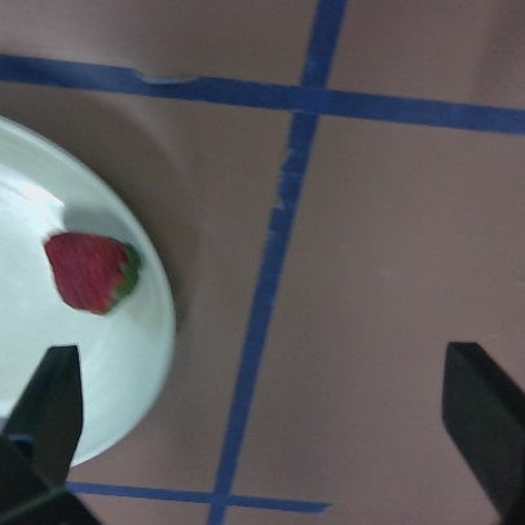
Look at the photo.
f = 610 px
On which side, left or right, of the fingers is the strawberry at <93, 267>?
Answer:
Left for the strawberry at <93, 267>.
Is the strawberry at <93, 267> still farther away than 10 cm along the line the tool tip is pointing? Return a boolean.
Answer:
false
